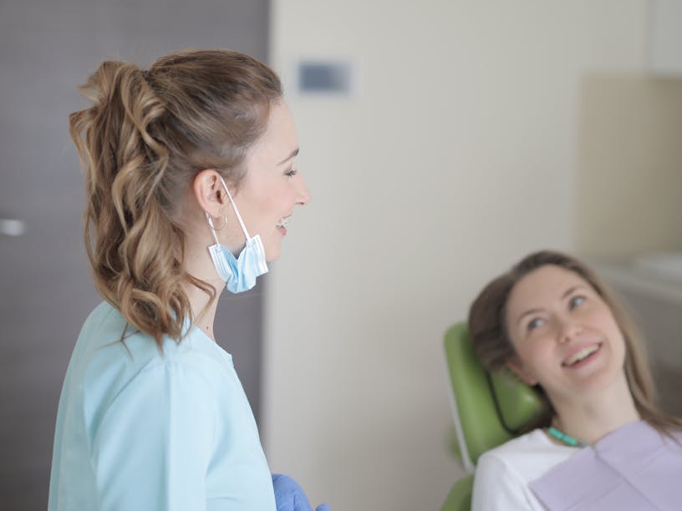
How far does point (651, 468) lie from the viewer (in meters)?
1.64

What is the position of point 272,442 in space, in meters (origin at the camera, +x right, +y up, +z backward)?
(-0.21, -0.57, -2.80)

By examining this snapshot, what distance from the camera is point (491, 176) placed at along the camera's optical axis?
2889 mm

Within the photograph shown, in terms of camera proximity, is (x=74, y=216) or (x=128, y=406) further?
(x=74, y=216)

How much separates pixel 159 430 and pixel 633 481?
970mm

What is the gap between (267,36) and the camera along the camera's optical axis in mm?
2646

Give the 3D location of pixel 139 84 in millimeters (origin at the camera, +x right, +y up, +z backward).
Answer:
(-243, 206, -1104)

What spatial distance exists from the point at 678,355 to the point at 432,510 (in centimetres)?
91

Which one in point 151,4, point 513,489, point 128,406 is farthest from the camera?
point 151,4

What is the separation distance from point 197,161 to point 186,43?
5.24 feet

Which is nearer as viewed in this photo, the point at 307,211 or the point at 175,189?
the point at 175,189

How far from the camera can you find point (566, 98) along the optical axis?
2.94 meters

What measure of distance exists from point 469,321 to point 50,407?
4.49 feet

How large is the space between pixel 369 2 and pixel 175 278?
1.80 m

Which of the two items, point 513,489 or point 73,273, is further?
point 73,273

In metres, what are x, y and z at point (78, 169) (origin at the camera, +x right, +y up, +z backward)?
(-0.73, 0.24, -2.56)

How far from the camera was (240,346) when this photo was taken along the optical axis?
9.07 feet

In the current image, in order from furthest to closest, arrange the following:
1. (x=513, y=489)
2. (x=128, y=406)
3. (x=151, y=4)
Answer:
(x=151, y=4) > (x=513, y=489) > (x=128, y=406)

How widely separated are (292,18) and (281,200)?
160 cm

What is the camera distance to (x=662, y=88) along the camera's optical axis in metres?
3.05

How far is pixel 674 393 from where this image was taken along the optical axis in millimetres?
2723

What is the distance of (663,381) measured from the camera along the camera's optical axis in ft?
9.08

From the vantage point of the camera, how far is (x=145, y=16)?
256 cm
